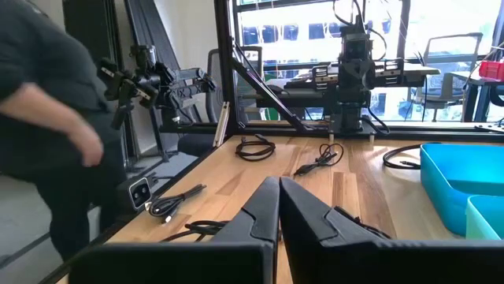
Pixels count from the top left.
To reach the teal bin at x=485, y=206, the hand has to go right.
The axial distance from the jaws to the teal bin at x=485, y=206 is 0.17 metres.
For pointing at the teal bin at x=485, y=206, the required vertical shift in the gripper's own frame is down.
